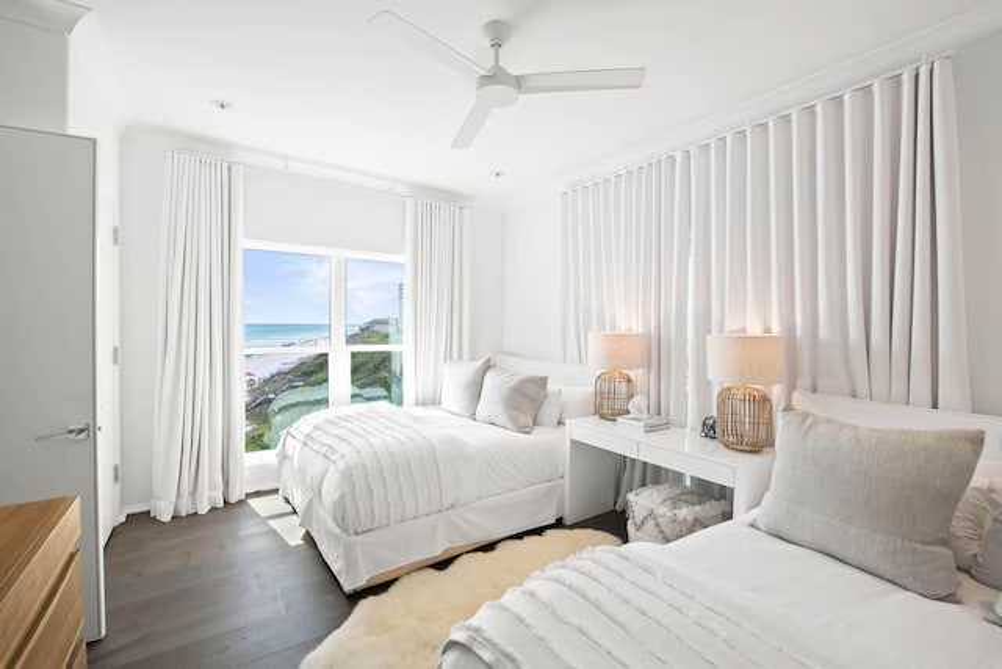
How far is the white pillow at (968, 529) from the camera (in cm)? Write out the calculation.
Edges: (989, 478), (958, 568)
Actual span ≈ 31.1 cm
Span in the image = √((989 − 958)² + (568 − 478)²) = 95 px
Focal length ≈ 450 px
Depth = focal length × actual span / span in the image = 450 × 31.1 / 95 = 147.3 cm
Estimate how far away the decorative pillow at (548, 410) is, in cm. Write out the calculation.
Edges: (552, 388), (547, 427)
Actual span ≈ 30.3 cm
Span in the image = √((552 − 547)² + (427 − 388)²) = 39 px
Depth = focal length × actual span / span in the image = 450 × 30.3 / 39 = 349.6 cm
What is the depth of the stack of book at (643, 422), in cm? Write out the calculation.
Edges: (616, 423), (671, 423)
Actual span ≈ 34.5 cm
Span in the image = 671 − 616 = 55 px
Depth = focal length × actual span / span in the image = 450 × 34.5 / 55 = 282.3 cm
